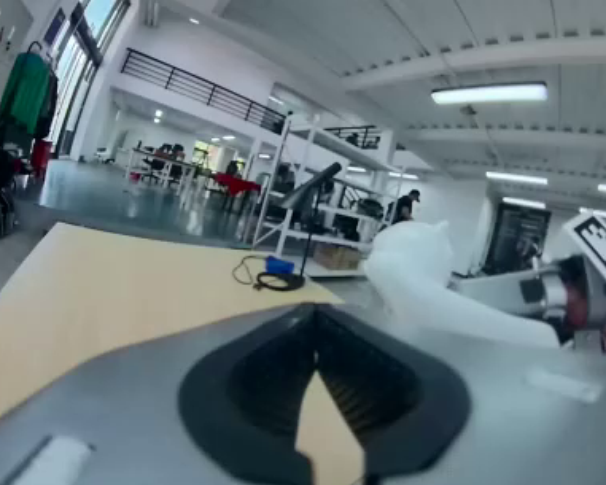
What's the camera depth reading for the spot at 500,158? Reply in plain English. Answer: It's 3.46 m away.
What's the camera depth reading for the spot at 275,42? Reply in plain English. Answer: It's 2.05 m away.
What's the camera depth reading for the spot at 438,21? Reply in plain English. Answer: It's 1.24 m away.
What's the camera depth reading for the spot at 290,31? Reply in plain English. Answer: It's 1.91 m away.
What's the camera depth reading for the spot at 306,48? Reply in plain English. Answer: It's 2.18 m away.
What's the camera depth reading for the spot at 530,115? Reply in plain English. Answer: It's 1.96 m away.
